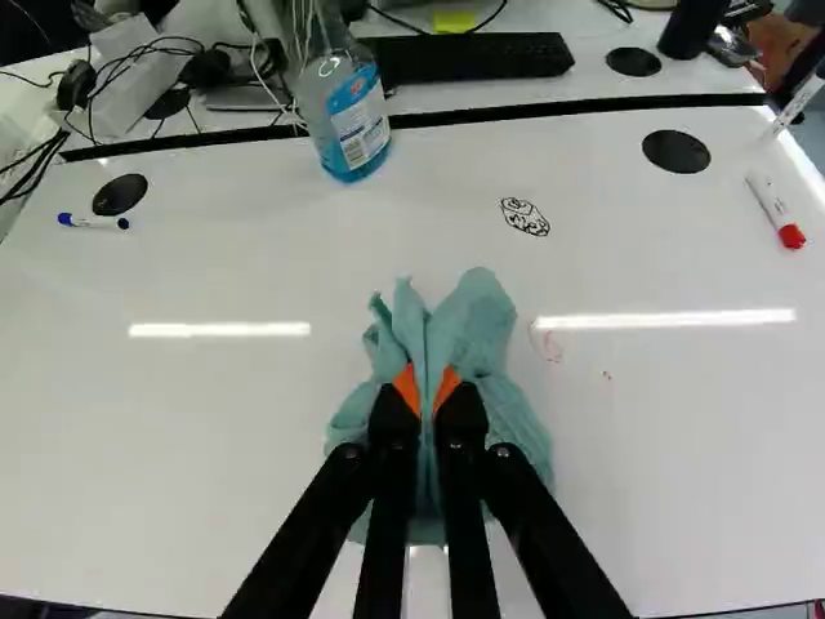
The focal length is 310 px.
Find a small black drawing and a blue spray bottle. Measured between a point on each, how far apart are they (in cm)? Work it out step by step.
Small black drawing: pixel (525, 218), depth ≈ 39.5 cm
Blue spray bottle: pixel (355, 123), depth ≈ 37.8 cm
Gap across the image ≈ 24.4 cm
Depth gap = 39.5 − 37.8 = 1.7 cm
Straight-line distance = √(gap across the image² + depth gap²) = √(24.4² + 1.7²) = 24.5 cm
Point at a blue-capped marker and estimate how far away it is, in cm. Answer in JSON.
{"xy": [93, 223], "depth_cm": 43.3}
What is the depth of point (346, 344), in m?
0.340
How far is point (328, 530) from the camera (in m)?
0.102
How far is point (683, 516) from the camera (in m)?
0.253
